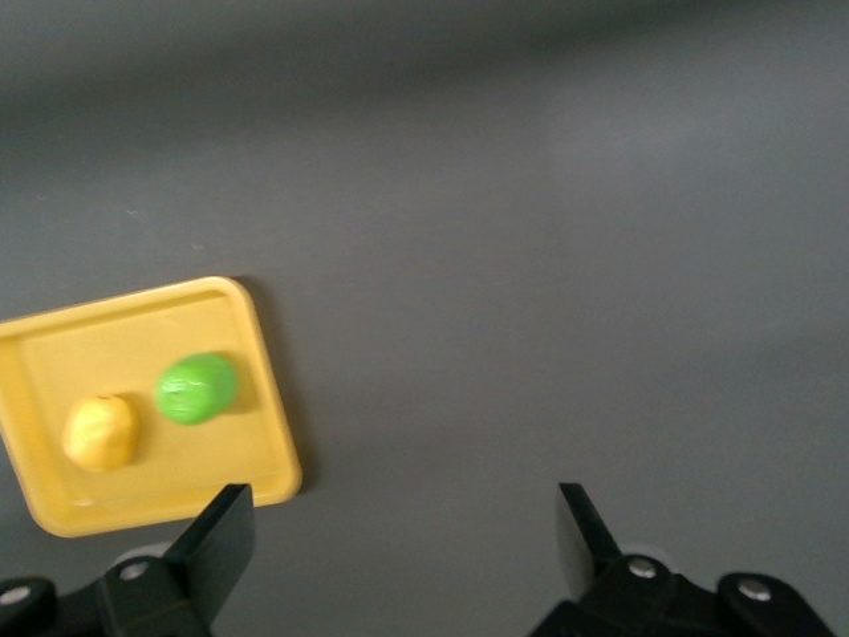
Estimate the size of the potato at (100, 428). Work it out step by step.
Real size ≈ 8.3 cm
Edges: (100, 397), (100, 473)
Apparent size = 473 − 397 = 76 px
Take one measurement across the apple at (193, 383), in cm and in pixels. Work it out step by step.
Real size ≈ 7.0 cm
Edges: (182, 359), (211, 419)
Apparent size = √((211 − 182)² + (419 − 359)²) = 67 px
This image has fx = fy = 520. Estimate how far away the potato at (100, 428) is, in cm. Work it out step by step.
Depth = focal length × real size ÷ apparent size = 520 × 8.3 ÷ 76 = 56.8 cm
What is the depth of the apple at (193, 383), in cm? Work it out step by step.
Depth = focal length × real size ÷ apparent size = 520 × 7.0 ÷ 67 = 54.3 cm
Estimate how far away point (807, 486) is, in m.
0.56
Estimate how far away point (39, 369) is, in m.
0.60
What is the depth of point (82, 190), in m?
0.55
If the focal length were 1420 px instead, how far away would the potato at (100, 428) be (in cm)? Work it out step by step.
Depth = focal length × real size ÷ apparent size = 1420 × 8.3 ÷ 76 = 155.1 cm
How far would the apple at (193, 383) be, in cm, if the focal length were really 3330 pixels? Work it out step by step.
Depth = focal length × real size ÷ apparent size = 3330 × 7.0 ÷ 67 = 347.9 cm
